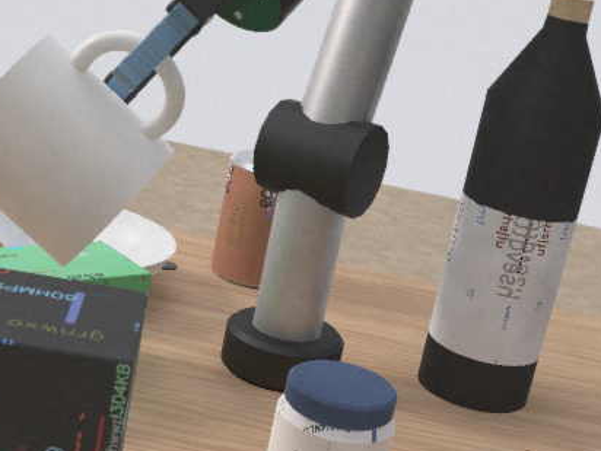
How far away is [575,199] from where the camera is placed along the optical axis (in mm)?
911

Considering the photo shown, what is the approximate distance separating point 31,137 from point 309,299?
0.358m

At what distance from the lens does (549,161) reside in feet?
2.914

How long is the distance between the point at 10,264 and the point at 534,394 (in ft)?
1.419

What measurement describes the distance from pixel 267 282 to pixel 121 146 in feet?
1.063

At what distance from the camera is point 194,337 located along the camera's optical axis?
0.973m

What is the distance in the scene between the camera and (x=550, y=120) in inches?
34.64

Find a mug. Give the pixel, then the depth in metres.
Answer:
(63, 142), 0.589 metres

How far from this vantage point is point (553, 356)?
3.577 feet

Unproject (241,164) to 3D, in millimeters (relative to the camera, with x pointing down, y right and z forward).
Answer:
(-53, -51, 1083)

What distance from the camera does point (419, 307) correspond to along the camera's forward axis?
3.762ft

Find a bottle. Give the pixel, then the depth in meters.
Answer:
[517,218], 0.901 meters

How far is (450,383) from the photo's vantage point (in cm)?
94.6

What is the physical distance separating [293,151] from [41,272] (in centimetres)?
19.3

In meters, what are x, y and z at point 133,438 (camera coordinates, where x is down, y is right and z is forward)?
(0.137, -0.107, 0.794)

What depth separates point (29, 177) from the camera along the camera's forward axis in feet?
1.936
